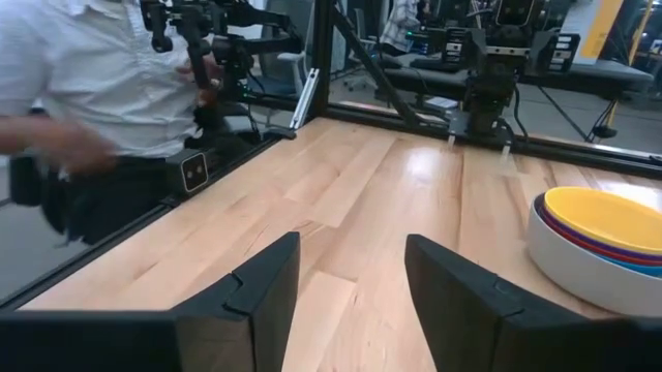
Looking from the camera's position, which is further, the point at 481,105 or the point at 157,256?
the point at 481,105

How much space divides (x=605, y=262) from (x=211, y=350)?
1.177 ft

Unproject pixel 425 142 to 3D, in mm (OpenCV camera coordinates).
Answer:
(201, -96, 706)

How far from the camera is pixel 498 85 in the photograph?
0.636 metres

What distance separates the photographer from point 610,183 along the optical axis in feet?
1.913

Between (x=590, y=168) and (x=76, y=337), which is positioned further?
(x=590, y=168)

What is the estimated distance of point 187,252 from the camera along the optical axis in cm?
34.8

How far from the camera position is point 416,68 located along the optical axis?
116.8 cm

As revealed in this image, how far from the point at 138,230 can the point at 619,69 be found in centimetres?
122.8

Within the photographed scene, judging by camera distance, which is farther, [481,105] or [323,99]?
[323,99]

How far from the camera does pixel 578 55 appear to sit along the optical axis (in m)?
0.921

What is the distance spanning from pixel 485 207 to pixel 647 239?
17.5 centimetres

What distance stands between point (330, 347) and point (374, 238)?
0.515 ft

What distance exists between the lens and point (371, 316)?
0.293m

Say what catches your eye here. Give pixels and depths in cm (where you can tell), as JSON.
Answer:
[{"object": "pale grey outer bowl", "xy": [579, 271], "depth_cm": 31.2}, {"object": "white shirt", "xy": [115, 94]}]

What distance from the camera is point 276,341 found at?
0.250 feet

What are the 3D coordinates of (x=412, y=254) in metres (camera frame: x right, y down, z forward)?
(0.024, 0.020, 0.100)

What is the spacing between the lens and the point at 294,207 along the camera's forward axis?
0.441 m
